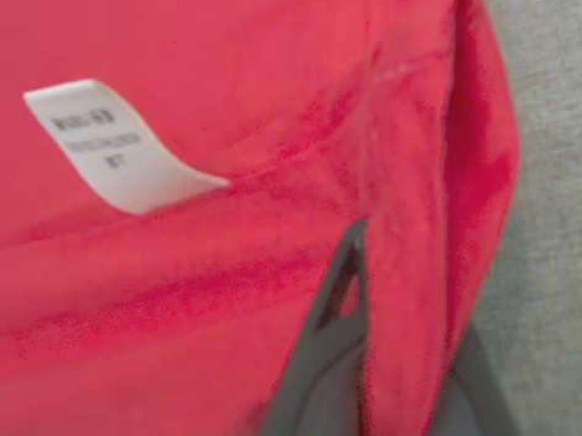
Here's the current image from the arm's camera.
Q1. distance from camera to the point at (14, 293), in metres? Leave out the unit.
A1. 0.169

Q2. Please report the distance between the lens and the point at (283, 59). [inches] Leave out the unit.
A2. 6.4

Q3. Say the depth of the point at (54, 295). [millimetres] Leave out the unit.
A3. 165

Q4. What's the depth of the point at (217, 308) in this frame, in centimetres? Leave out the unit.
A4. 15.2

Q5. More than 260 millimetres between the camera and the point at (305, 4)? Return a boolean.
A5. false

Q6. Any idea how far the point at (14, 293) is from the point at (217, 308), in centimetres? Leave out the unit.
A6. 5.5

